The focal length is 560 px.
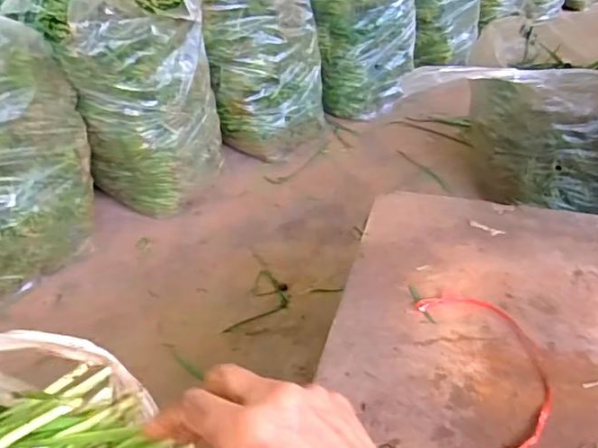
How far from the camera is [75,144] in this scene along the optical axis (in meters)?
1.141

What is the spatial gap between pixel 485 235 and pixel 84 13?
79.2cm

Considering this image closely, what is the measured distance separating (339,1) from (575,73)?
2.123 ft

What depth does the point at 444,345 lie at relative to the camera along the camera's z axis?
55.3 centimetres

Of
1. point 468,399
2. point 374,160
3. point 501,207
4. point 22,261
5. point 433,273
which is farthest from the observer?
point 374,160

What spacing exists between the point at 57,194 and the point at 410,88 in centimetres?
70.7

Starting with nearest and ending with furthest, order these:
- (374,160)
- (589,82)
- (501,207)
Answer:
(501,207) < (589,82) < (374,160)

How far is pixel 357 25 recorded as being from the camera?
1446mm

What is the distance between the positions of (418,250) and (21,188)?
762 mm

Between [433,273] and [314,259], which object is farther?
[314,259]

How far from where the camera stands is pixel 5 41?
97.5 centimetres

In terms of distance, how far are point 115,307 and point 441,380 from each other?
773 mm

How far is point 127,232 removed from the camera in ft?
4.303

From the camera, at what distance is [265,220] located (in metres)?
1.280

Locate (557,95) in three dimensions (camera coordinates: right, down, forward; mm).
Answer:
(492, -246, 1017)

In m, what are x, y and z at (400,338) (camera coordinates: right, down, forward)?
(0.106, 0.119, 0.568)

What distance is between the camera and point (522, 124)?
1.070m

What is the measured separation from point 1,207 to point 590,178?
110.1 centimetres

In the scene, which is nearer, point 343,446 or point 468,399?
point 343,446

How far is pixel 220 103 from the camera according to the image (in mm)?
1374

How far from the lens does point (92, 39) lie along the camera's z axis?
1.044 meters

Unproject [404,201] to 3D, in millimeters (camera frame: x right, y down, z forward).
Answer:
(144, -31, 744)

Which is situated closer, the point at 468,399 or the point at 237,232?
the point at 468,399
